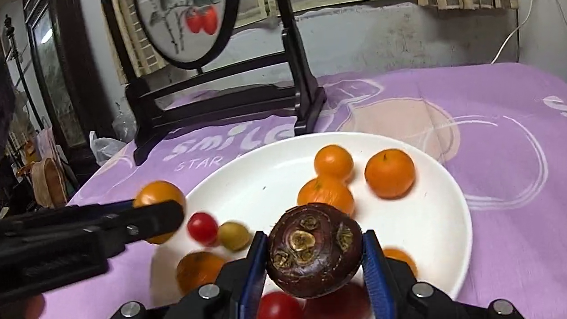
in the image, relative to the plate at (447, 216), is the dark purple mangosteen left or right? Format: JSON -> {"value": "left"}
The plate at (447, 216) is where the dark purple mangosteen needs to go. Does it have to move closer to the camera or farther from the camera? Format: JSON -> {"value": "farther"}
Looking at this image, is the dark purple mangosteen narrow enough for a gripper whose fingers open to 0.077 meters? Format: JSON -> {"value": true}
